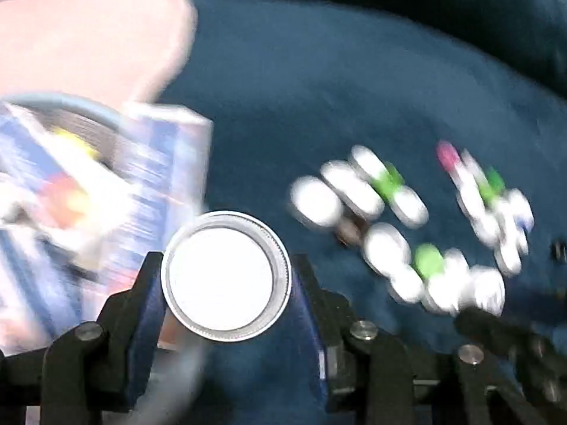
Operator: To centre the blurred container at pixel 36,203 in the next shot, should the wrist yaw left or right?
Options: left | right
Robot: left
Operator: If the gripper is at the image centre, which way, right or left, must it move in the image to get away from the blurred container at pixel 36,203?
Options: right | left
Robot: right
